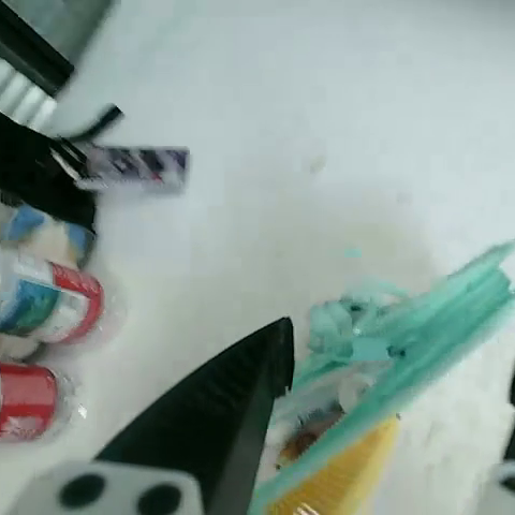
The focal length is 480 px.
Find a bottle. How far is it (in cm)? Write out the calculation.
Location: (17, 402)
Endpoints: (22, 365), (22, 440)
Span in pixels = 440 - 365 = 75 px
Actual span ≈ 5.4 cm
Distance = focal length · actual span / span in pixels = 480 · 5.4 / 75 = 34.6 cm
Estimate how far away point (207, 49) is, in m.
0.519
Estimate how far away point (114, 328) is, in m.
0.425
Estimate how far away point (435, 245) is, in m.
0.359
